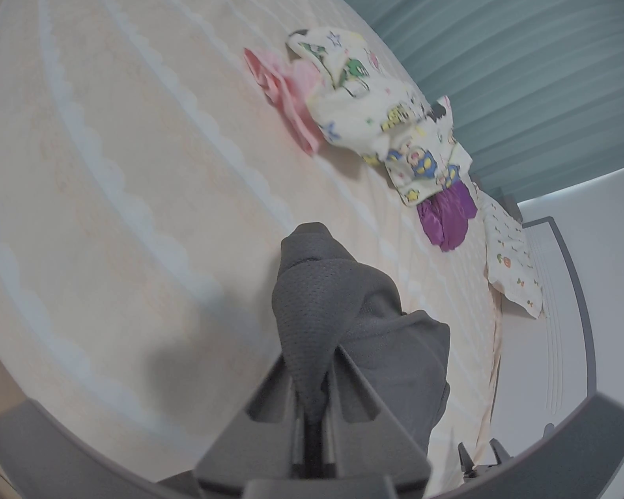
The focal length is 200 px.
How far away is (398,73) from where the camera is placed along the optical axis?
57.4cm

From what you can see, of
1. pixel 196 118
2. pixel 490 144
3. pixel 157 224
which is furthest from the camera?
pixel 490 144

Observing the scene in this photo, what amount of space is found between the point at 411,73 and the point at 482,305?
1.42m

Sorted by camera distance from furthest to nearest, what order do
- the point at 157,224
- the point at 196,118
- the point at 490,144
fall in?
the point at 490,144 > the point at 196,118 > the point at 157,224

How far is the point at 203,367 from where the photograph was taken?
0.10 meters

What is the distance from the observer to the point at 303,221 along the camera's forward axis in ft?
0.53

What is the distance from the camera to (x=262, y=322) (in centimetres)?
12.6

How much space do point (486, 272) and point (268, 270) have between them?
2.860ft

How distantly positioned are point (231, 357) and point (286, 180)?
0.13m

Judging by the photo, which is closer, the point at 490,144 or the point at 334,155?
the point at 334,155

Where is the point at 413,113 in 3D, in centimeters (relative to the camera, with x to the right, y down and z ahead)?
(10.3, -13.5, 16.6)

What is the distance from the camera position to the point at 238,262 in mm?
124

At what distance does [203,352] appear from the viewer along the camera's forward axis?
100 mm

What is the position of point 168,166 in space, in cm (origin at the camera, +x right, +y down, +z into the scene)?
(-8.9, -5.0, 10.5)

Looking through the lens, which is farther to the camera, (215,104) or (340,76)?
(340,76)

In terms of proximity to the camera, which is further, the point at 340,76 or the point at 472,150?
the point at 472,150

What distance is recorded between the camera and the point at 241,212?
132mm

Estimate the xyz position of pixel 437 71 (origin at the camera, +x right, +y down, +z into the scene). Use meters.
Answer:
(0.805, -1.118, 0.894)

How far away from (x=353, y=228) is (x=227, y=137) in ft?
0.45

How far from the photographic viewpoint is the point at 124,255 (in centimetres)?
8.4

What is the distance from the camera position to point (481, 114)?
92.7 centimetres

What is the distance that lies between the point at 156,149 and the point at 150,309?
0.314 ft

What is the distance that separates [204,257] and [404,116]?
202 millimetres
